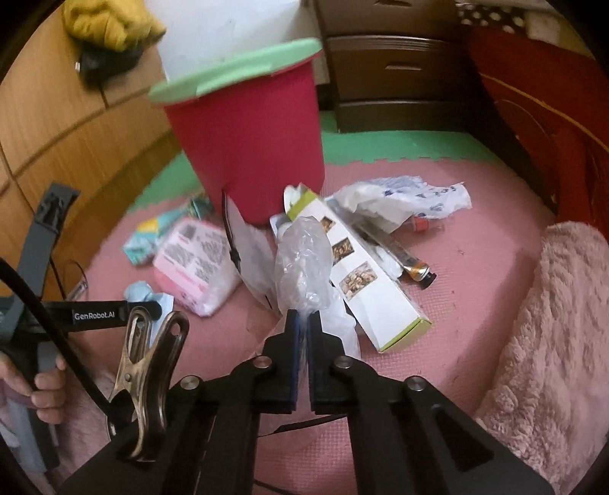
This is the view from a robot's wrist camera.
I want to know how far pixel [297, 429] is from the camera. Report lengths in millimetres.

The camera is 170mm from pixel [297, 429].

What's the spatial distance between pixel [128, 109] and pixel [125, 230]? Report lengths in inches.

The distance is about 17.7in.

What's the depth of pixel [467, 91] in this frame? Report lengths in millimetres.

425mm, roughly.

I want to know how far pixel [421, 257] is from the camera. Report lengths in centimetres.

Roughly 27.1cm from the viewpoint.

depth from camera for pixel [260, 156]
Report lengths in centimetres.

Close to 26.0cm.

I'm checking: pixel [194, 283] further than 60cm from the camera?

no

